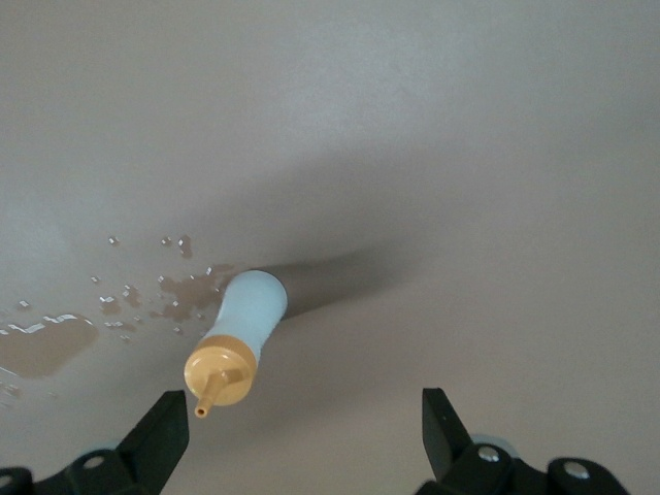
Query: From the jaws, how far left or right is the sauce @ [235, 338]?
(1) right: 6.6 centimetres (2) left: 6.6 centimetres
Result: 2
Query: How far forward, along the gripper's axis, is the sauce @ [235, 338] from the tips of the jaws?
(1) 15.8 centimetres (2) 10.5 centimetres
Result: 1
